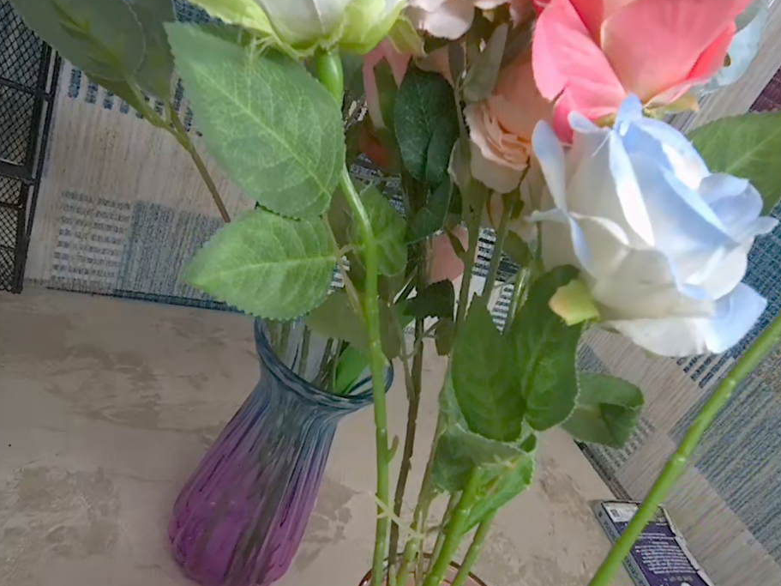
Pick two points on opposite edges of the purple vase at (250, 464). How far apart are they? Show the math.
Actual span ~ 8.3 cm
Opposite edges: (212, 446), (315, 496)
Span in the image = sqrt((315 - 212)**2 + (496 - 446)**2) = 114 px
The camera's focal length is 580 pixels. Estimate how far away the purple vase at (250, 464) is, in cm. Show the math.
Distance from the camera = focal length * actual span / span in the image = 580 * 8.3 / 114 = 42.2 cm
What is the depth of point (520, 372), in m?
0.204
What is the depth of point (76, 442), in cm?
50.1
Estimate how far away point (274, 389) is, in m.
0.370
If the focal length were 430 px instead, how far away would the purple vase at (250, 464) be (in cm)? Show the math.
Distance from the camera = focal length * actual span / span in the image = 430 * 8.3 / 114 = 31.3 cm
